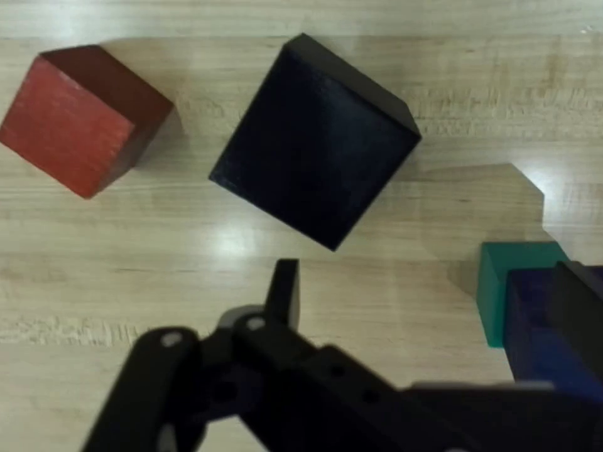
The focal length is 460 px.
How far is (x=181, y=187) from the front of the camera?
285mm

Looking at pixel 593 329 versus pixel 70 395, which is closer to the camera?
pixel 593 329

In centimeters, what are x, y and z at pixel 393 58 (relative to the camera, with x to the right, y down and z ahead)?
(4.8, -8.7, 23.7)

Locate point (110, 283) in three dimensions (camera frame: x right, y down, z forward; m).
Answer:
(-0.127, 0.039, 0.322)

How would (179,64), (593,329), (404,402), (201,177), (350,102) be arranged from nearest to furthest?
1. (404,402)
2. (593,329)
3. (350,102)
4. (179,64)
5. (201,177)

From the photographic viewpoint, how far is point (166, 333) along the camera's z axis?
0.11 metres

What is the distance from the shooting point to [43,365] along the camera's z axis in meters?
0.36

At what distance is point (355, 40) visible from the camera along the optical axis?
9.28 inches

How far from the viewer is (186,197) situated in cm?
28.7

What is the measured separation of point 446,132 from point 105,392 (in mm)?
317

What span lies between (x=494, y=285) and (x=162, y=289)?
8.36 inches

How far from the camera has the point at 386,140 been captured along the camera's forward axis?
184mm

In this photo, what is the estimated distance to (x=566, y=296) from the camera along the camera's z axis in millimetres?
142

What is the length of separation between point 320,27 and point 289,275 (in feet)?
0.50

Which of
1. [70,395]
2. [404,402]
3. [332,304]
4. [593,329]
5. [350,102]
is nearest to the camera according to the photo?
[404,402]

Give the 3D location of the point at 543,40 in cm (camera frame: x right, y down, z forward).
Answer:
(12.2, -9.4, 22.3)

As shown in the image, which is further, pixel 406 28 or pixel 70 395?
pixel 70 395

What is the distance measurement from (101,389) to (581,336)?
34.8cm

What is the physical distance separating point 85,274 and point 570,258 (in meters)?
0.31

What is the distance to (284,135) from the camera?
0.19m

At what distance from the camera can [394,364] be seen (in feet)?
1.06

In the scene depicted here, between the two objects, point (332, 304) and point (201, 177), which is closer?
point (201, 177)
